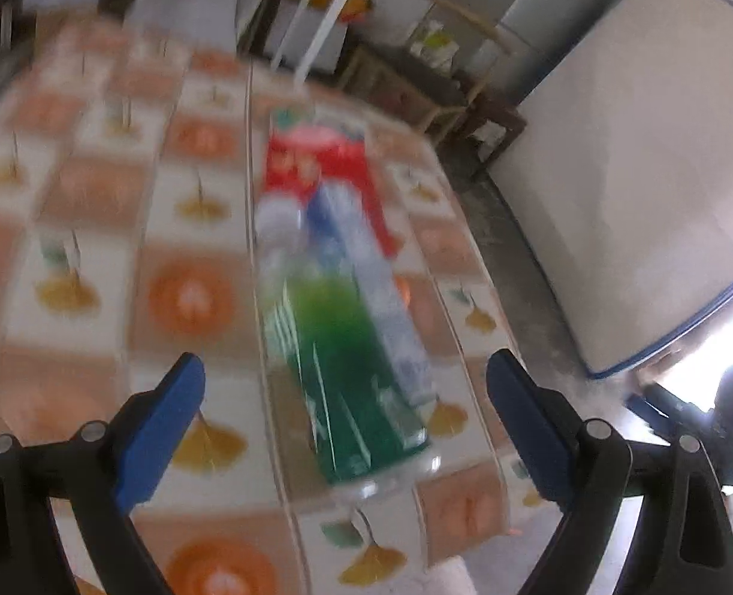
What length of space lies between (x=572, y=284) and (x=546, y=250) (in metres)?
0.223

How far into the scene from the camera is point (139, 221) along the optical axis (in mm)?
246

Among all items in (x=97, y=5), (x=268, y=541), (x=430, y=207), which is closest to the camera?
(x=268, y=541)

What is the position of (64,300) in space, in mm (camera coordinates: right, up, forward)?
(-197, -8, 183)

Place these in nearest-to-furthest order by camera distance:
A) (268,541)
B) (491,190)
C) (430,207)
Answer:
(268,541) → (430,207) → (491,190)

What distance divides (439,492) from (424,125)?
1.135 metres

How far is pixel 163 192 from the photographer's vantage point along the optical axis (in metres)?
0.272

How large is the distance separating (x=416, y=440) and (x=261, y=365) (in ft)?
0.382

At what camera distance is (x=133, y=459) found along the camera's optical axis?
0.066 metres

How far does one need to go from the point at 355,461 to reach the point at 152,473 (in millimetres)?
123

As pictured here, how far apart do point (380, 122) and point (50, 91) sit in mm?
489

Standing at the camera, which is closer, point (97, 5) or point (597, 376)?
point (97, 5)

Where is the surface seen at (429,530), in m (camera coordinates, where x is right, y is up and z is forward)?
(0.047, -0.171, 0.228)

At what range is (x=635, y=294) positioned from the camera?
1265 millimetres

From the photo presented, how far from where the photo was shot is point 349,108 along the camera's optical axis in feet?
1.732

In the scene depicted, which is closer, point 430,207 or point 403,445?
point 403,445

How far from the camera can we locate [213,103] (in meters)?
0.371

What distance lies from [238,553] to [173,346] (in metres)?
0.137

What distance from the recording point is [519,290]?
1.457 metres

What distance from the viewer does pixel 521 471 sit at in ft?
0.982

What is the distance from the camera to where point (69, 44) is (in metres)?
0.291

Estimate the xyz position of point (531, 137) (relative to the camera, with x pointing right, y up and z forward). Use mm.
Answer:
(899, 830, 1700)

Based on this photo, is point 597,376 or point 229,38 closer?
point 229,38
